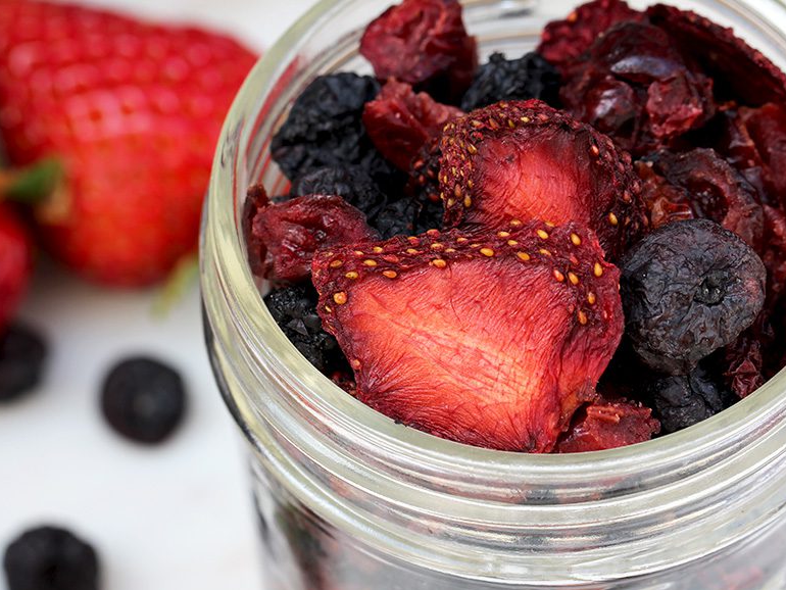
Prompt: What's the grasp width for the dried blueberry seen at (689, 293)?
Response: 1.3 centimetres

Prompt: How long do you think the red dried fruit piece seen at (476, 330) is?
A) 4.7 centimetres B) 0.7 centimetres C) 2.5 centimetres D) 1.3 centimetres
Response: C

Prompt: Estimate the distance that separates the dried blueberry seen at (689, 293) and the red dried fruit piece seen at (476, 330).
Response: 1.8 centimetres

